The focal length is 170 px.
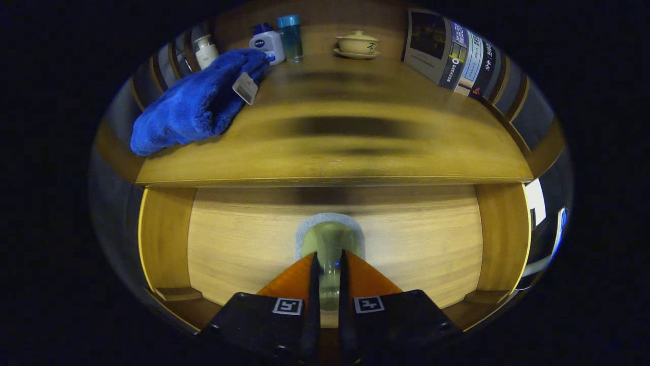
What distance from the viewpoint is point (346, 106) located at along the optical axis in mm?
121

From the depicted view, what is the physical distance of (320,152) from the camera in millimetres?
101

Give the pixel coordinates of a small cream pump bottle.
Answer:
(205, 51)

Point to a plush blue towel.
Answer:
(195, 104)

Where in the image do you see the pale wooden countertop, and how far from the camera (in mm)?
(355, 137), 105 mm

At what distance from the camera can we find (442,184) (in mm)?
94

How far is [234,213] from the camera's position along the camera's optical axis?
0.20m

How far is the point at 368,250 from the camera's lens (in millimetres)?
180

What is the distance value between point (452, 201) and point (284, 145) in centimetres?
23.8

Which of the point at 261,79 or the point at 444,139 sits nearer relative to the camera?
the point at 444,139

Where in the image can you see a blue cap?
(261, 28)

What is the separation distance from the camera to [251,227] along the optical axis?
0.20 metres

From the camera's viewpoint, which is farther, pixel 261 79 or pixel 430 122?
pixel 261 79

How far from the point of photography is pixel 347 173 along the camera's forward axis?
0.308 ft

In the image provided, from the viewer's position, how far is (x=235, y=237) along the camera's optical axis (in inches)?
7.45

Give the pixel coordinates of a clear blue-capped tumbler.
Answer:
(291, 37)

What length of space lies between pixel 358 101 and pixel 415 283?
0.24 meters

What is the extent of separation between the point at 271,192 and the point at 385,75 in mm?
235

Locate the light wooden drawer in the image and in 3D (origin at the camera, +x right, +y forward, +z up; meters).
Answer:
(244,244), at (-0.112, 0.186, -0.081)

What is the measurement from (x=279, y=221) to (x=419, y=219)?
0.18 metres

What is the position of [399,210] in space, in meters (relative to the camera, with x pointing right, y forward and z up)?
(0.089, 0.198, -0.030)

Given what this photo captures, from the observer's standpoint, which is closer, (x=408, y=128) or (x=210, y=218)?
(x=408, y=128)

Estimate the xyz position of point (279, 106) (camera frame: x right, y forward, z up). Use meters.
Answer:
(-0.045, 0.126, 0.085)
